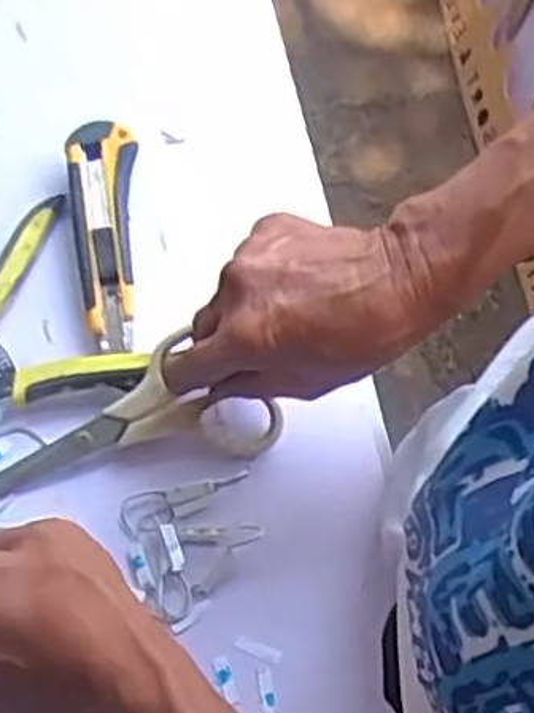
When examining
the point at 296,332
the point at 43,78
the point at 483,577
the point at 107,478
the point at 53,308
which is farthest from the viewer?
the point at 43,78

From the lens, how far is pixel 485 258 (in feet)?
1.435

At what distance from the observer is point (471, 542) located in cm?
32.5

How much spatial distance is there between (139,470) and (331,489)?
105 millimetres

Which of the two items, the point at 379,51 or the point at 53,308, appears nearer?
the point at 53,308

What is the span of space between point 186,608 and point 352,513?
4.00 inches

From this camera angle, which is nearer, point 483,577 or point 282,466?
point 483,577

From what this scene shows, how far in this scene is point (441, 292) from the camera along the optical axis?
445 millimetres

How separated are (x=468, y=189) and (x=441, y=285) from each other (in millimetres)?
43

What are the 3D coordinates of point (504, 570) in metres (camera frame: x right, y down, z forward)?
(0.074, 0.067, 0.297)

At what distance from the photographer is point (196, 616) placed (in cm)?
49.3

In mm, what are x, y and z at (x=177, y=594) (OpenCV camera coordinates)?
(-47, 124, 496)

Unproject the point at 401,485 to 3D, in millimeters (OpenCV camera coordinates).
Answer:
(67, 65, 484)

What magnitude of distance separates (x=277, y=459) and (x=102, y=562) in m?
0.189

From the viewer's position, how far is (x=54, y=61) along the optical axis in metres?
0.687

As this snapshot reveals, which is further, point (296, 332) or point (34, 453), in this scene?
point (34, 453)

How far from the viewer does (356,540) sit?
20.09 inches

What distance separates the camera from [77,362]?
543 millimetres

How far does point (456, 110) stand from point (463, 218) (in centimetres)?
132.4

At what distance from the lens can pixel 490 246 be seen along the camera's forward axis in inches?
17.14

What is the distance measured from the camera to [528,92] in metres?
1.607

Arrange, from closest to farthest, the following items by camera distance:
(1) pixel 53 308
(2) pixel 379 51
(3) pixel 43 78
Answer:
(1) pixel 53 308 < (3) pixel 43 78 < (2) pixel 379 51

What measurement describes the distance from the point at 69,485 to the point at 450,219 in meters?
0.241
